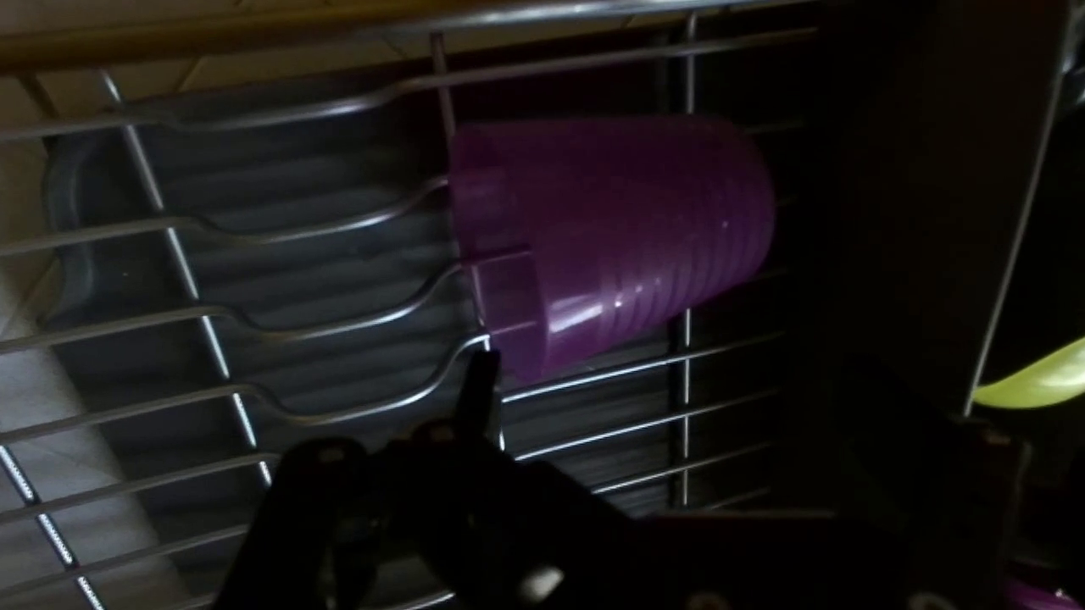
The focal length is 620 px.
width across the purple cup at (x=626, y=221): 2.5 in
